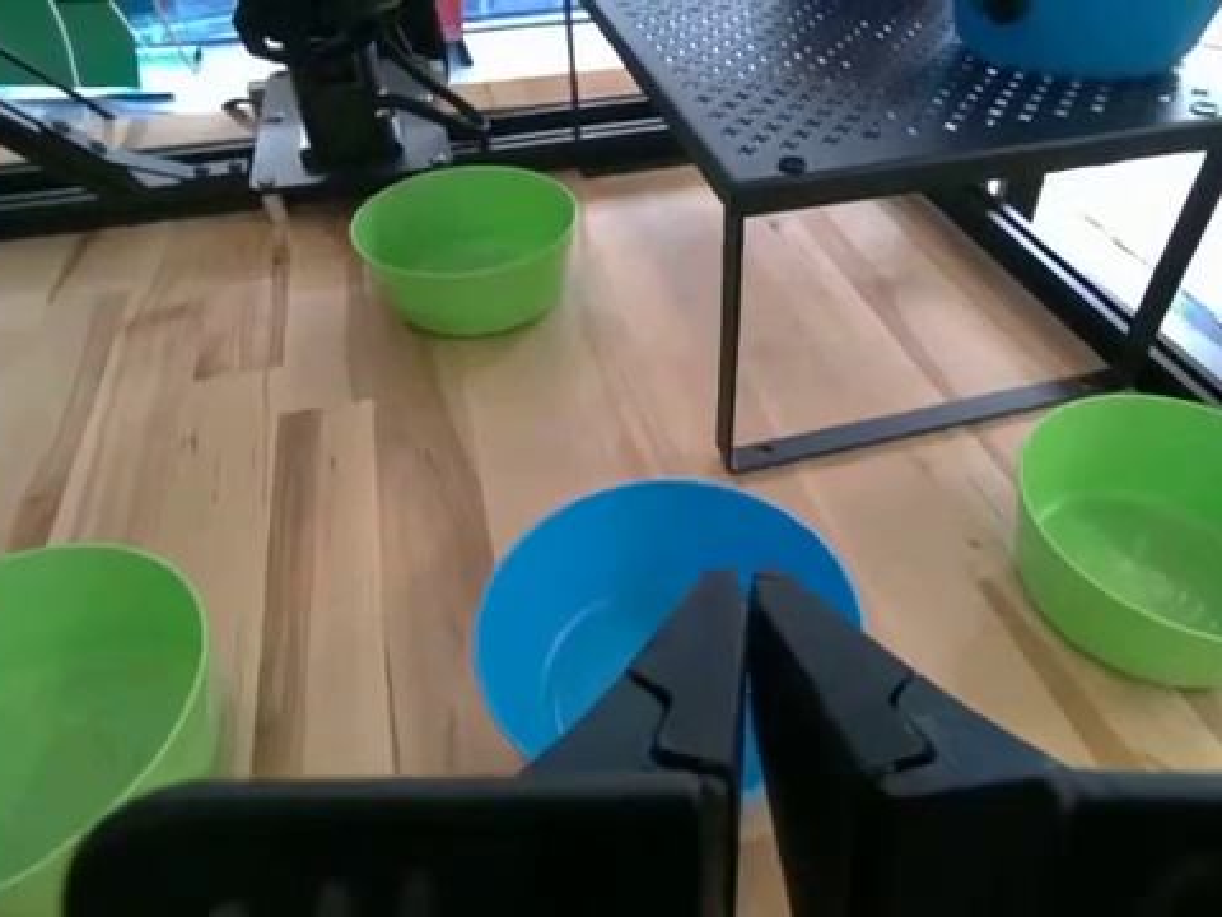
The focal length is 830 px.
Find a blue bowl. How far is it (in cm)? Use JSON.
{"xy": [609, 561], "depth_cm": 30.6}
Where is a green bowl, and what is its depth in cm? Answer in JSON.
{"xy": [1202, 548], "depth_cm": 33.1}
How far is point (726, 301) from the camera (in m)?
0.32
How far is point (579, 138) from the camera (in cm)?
58.1
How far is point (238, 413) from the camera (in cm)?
39.8
